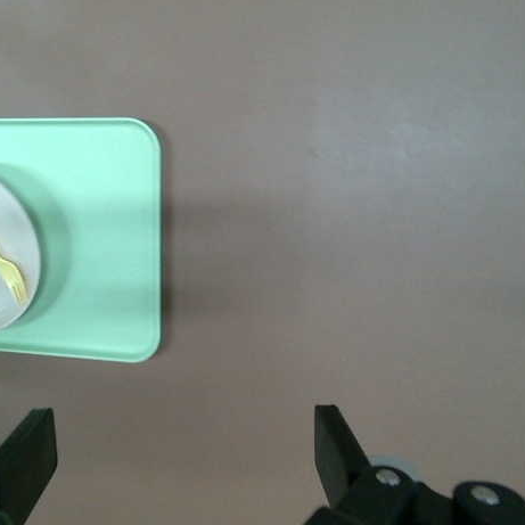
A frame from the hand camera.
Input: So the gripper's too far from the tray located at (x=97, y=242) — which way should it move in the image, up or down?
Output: Up.
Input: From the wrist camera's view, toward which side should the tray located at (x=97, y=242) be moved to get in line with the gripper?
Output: Right.
